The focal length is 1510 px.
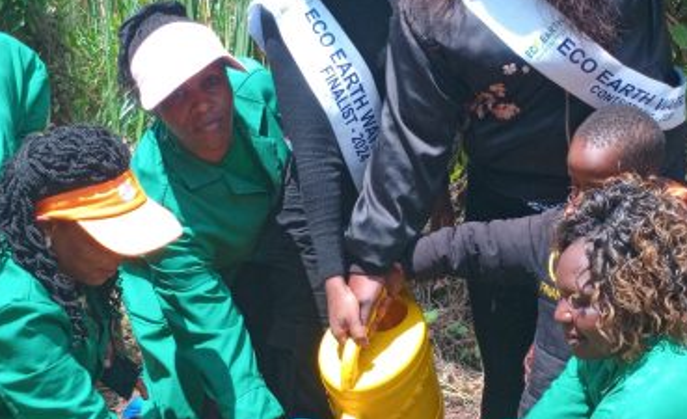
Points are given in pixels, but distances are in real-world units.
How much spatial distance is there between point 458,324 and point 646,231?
3136mm

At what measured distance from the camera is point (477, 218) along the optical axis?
373cm

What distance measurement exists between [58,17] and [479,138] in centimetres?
389

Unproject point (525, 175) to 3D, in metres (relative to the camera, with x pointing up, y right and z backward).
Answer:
(0.08, 0.42, -3.56)

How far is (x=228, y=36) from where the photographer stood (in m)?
7.64

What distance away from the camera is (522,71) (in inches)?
133

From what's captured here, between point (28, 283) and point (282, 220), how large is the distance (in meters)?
0.83

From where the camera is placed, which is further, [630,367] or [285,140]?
[285,140]

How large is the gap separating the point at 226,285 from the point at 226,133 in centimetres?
40

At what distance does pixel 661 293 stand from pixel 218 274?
132 cm

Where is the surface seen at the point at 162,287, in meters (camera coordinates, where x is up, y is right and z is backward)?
(-0.19, -0.44, -3.68)

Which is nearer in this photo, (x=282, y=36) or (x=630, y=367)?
(x=630, y=367)

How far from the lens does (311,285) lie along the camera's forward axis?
12.7 ft

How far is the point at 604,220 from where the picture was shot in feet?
9.45

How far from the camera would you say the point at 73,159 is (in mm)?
3192

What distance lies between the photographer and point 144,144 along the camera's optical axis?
12.6 ft

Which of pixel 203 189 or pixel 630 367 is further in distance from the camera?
pixel 203 189

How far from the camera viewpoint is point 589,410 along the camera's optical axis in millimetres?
3110

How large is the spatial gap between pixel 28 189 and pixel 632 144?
1.28 metres

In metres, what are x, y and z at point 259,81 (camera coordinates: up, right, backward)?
(0.33, -0.22, -3.93)

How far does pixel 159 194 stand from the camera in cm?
372
